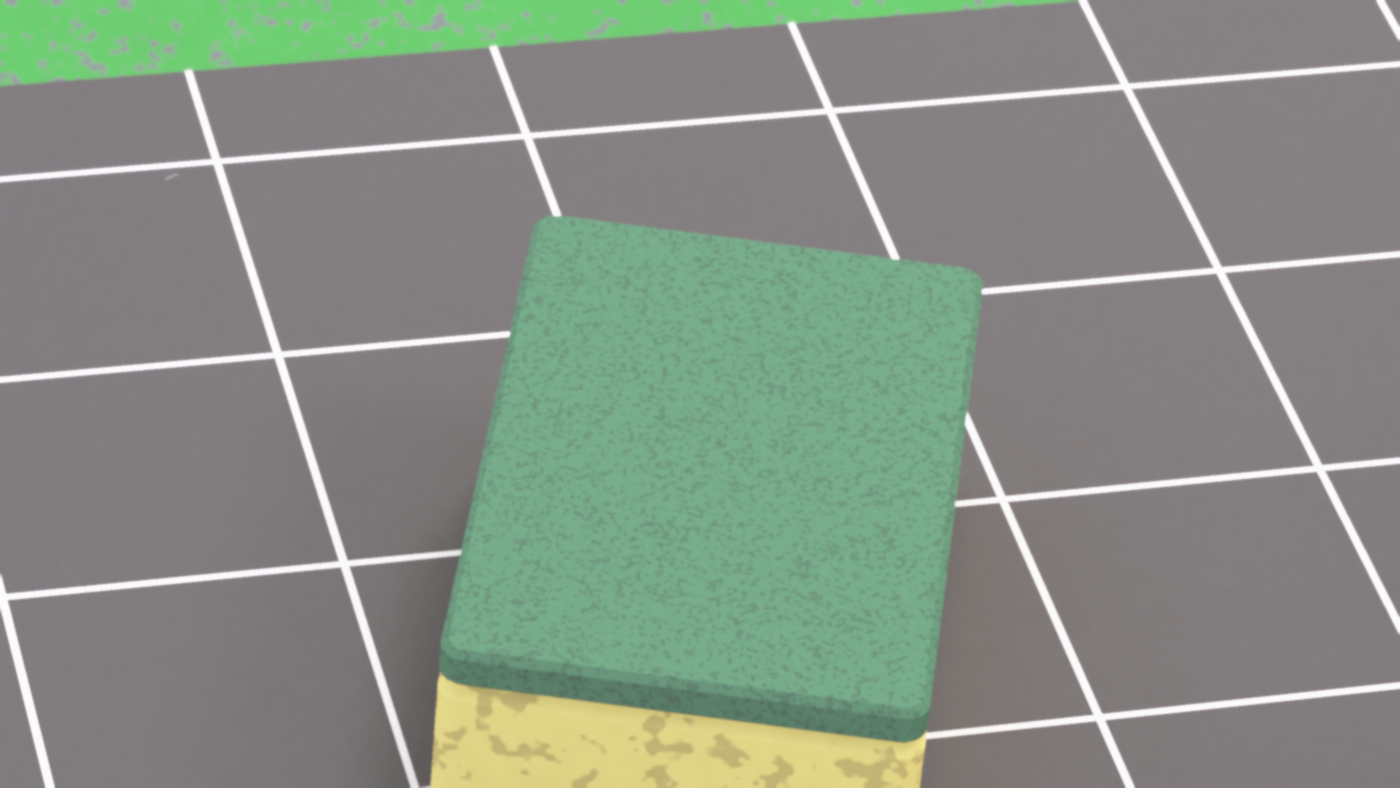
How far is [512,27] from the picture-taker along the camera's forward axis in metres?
2.20

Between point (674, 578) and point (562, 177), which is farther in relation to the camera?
point (562, 177)

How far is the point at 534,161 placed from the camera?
98.2 centimetres

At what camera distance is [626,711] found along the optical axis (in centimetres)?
83.3

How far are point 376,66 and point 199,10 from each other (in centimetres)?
120.6

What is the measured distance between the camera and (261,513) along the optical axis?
2.986 feet

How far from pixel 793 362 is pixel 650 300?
0.076ft

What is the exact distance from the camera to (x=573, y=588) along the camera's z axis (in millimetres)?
841

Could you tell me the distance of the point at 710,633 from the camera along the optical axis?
836mm

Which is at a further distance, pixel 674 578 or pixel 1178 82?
pixel 1178 82

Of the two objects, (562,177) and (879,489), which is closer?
(879,489)

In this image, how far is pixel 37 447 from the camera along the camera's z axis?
0.92 m

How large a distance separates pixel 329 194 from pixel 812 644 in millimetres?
165

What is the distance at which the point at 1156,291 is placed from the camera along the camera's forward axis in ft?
3.18

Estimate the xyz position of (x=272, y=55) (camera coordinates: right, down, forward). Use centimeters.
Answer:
(-14.5, -11.5, 217.8)

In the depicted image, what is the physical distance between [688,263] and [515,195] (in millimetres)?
81

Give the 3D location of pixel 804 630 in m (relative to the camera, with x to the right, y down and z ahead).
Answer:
(0.014, 0.031, 0.838)
